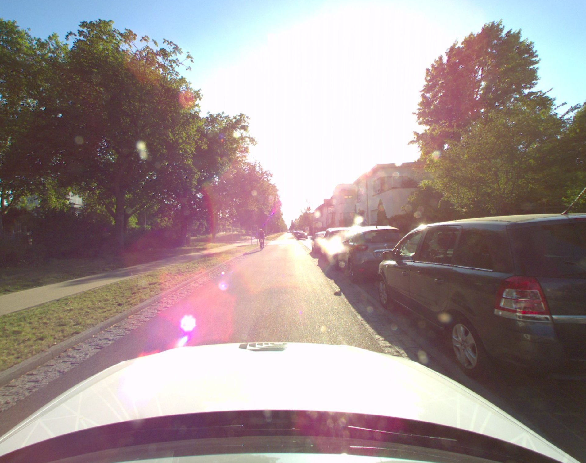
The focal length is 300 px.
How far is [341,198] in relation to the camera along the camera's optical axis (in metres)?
55.1

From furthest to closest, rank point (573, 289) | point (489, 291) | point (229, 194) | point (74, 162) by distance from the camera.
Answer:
point (229, 194) > point (74, 162) > point (489, 291) > point (573, 289)

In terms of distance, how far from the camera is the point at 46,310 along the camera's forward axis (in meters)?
5.13

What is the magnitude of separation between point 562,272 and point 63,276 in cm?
1137

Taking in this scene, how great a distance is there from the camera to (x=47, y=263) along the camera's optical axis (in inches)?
436

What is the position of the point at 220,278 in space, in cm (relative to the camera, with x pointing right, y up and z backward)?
(-247, -153, -968)

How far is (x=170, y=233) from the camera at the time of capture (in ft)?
78.3

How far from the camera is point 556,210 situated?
3271mm

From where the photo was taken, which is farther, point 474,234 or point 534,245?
point 474,234

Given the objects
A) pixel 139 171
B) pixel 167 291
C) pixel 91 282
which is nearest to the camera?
pixel 167 291

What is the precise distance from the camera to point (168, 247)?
76.0 ft

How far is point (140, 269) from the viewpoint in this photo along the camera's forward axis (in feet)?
35.5

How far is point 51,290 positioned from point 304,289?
6.31m

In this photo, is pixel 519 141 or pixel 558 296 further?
pixel 519 141

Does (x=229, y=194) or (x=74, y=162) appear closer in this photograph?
(x=74, y=162)

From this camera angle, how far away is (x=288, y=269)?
1135 cm

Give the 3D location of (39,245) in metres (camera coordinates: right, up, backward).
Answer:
(-10.85, -0.59, -11.51)

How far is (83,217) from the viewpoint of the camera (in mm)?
13636

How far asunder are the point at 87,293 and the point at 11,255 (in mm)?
6546

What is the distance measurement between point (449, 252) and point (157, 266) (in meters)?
11.0

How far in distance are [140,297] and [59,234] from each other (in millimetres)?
9645

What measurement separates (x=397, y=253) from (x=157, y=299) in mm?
5305

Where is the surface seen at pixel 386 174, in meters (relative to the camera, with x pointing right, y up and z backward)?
(8.99, 5.57, -30.83)
